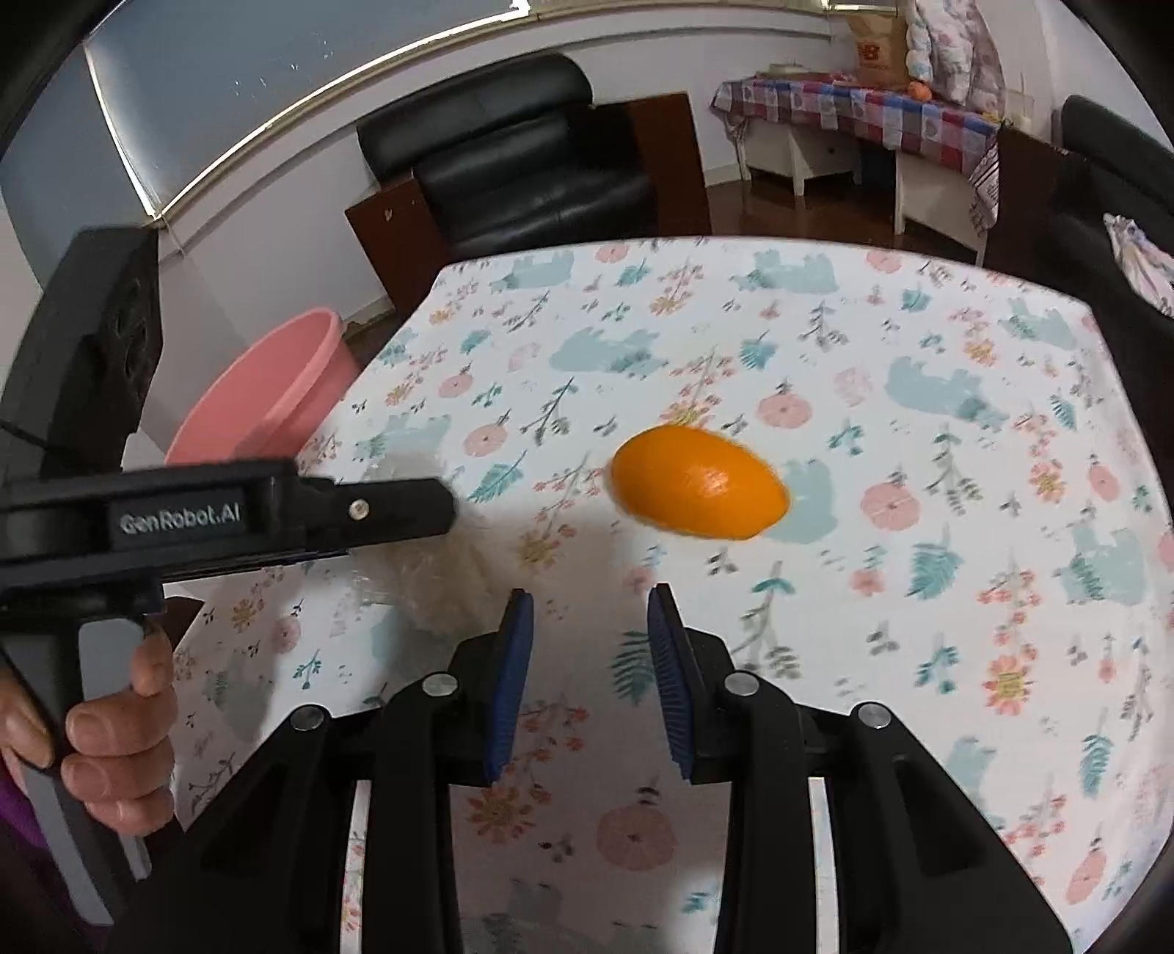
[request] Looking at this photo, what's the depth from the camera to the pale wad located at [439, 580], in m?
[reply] approx. 0.172 m
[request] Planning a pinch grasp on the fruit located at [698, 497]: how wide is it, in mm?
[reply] approx. 37 mm
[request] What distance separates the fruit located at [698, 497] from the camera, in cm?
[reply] approx. 14.5 cm
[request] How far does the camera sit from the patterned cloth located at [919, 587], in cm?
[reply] approx. 11.8 cm
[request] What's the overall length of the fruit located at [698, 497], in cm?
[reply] approx. 6.6 cm
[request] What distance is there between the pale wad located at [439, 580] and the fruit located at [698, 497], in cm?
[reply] approx. 10.6 cm
